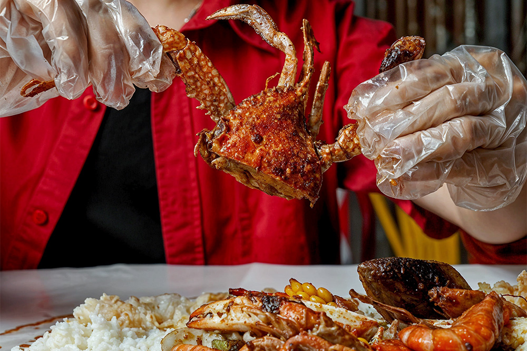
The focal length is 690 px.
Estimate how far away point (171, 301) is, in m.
0.47
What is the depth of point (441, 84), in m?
0.40
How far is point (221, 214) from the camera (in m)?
0.63
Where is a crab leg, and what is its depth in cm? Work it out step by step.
Location: (196, 73)
Edge pixels: (162, 26), (226, 113)
Size in pixels = √((226 − 162)² + (113 − 26)²) = 108 px
Actual size ≈ 6.6 cm
Distance = focal length × actual size / size in pixels = 690 × 6.6 / 108 = 42.2 cm
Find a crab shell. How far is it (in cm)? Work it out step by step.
Location: (266, 144)
Edge pixels: (220, 118), (321, 177)
Size in pixels = √((321 − 220)² + (177 − 118)²) = 117 px
Actual size ≈ 6.8 cm
Distance = focal length × actual size / size in pixels = 690 × 6.8 / 117 = 40.1 cm
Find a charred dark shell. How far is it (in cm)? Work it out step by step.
Location: (408, 282)
Edge pixels: (359, 277), (469, 288)
Size in pixels = √((469 − 359)² + (288 − 277)²) = 111 px
Actual size ≈ 6.5 cm
Distance = focal length × actual size / size in pixels = 690 × 6.5 / 111 = 40.4 cm
